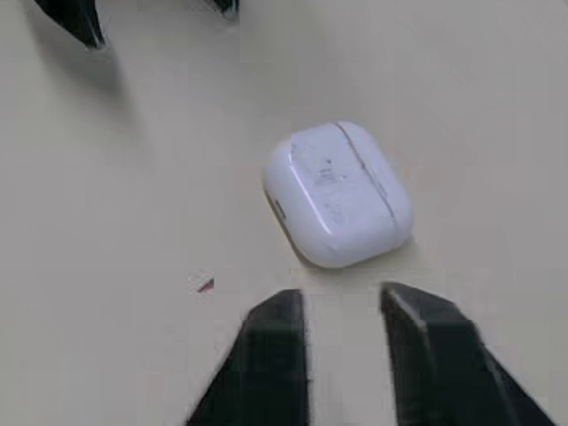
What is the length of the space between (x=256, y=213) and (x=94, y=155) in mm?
62

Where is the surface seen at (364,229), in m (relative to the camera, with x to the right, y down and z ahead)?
(0.026, 0.005, 0.209)

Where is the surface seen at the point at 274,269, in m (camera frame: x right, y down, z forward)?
(-0.004, 0.019, 0.219)

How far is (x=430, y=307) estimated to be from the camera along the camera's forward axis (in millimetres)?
85

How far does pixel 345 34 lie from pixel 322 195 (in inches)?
4.28

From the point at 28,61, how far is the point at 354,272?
147mm

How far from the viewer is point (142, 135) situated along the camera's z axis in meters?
0.239

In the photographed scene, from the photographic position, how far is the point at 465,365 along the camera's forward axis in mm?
72

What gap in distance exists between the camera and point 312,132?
0.224 metres

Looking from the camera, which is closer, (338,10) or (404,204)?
(404,204)

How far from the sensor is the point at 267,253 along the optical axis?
8.76 inches

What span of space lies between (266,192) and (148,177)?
0.042m

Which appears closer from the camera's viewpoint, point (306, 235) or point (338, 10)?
point (306, 235)

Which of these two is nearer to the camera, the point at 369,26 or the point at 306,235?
the point at 306,235

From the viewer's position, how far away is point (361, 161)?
22.2 centimetres

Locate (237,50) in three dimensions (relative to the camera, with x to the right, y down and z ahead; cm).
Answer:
(-2.0, -6.8, 27.0)

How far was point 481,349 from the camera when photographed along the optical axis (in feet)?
0.243

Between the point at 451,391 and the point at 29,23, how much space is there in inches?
9.47

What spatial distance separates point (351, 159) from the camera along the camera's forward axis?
221mm

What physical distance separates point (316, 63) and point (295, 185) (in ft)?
0.275

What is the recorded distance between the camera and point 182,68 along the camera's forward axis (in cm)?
25.9
